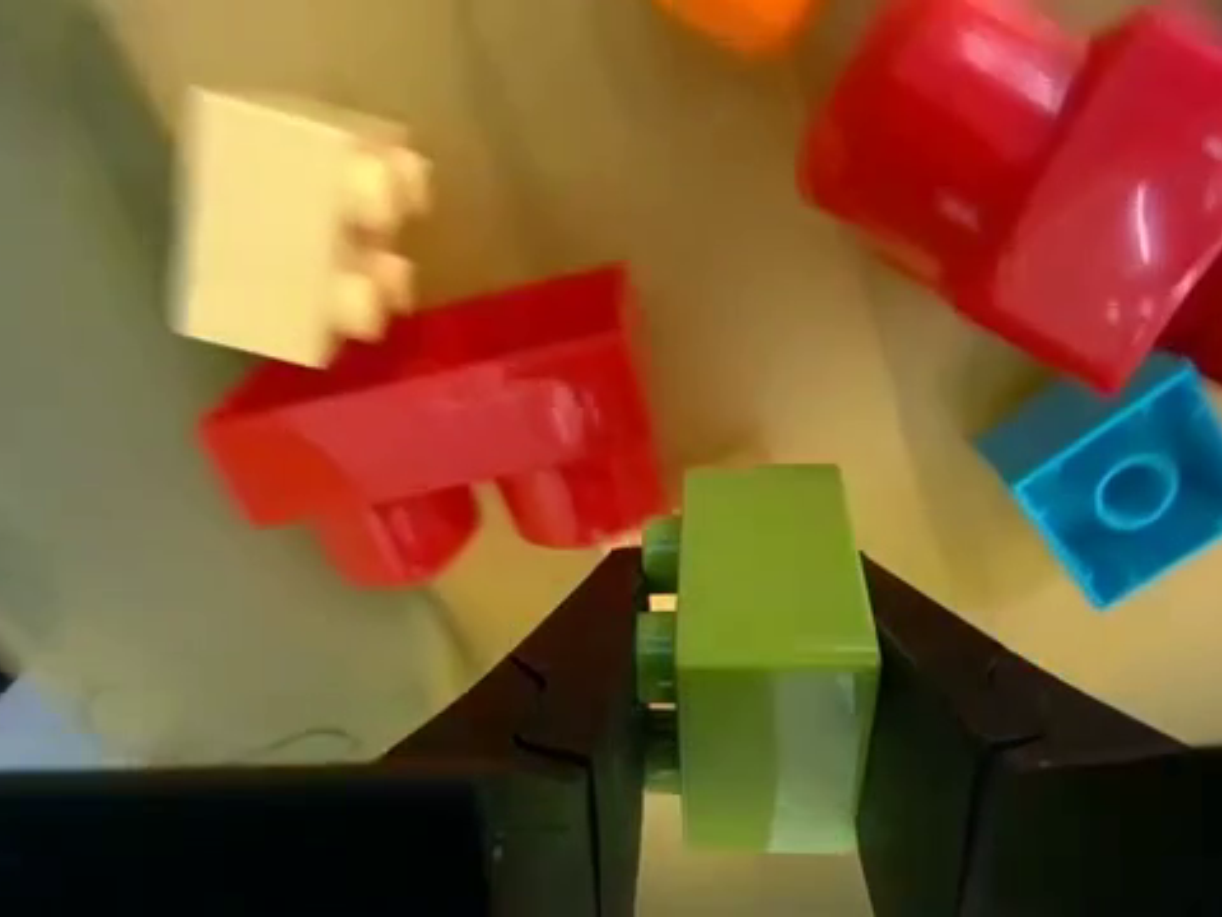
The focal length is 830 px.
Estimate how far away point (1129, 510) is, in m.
0.138
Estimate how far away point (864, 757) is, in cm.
8.3
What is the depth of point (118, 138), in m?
0.133
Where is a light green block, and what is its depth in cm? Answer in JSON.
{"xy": [754, 648], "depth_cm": 7.8}
